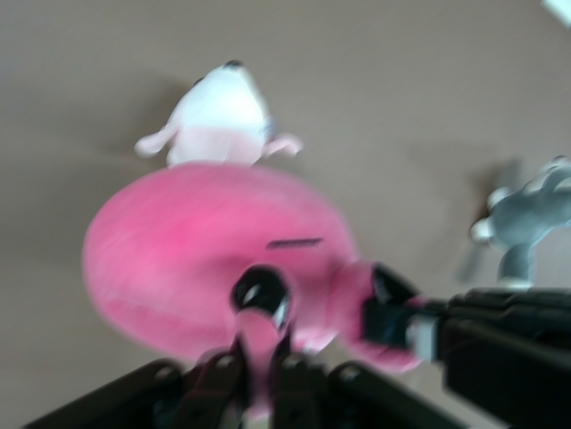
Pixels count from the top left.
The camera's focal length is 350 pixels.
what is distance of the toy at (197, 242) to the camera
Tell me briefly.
About 0.179 meters.
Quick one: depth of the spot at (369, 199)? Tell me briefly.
0.601 meters from the camera.
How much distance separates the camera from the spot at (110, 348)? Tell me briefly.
Estimated at 0.495 meters.
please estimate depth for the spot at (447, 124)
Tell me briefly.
Maybe 0.629 meters.
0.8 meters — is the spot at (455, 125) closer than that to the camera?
yes
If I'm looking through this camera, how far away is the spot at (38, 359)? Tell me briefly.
About 0.465 meters from the camera.
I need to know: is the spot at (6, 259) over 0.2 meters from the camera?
yes
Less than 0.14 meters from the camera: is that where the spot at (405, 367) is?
no
